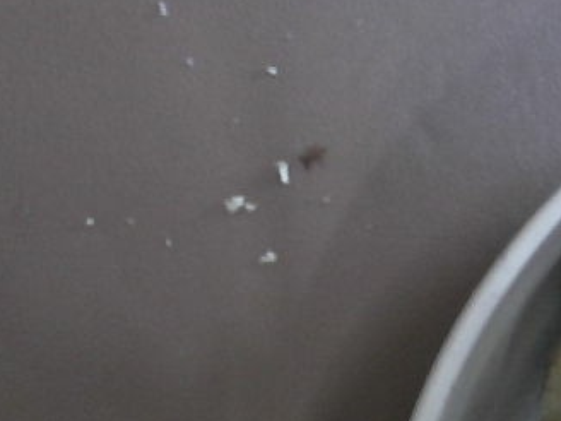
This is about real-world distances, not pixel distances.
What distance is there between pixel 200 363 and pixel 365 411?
0.109ft

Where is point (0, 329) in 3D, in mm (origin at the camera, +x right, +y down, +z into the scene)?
(-46, 20, 135)

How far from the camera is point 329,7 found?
0.146 metres

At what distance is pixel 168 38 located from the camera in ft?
0.458

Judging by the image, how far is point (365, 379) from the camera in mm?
150

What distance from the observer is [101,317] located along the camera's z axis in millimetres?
139

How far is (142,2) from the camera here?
0.138 m

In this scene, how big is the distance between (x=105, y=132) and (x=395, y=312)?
6.3 centimetres

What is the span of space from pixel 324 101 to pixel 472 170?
0.033 metres

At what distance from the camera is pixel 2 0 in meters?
0.133

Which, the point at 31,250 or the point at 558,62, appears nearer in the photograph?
the point at 31,250

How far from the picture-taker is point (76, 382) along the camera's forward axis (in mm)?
138

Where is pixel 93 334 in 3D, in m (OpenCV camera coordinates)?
(-0.032, 0.021, 0.139)

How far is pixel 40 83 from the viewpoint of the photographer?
0.135 meters

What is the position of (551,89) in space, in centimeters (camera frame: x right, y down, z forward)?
(5.4, -2.4, 15.7)

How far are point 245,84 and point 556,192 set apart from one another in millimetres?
65

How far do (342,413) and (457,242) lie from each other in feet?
0.131

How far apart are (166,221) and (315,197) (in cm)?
2.7

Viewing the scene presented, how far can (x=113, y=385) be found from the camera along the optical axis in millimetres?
140
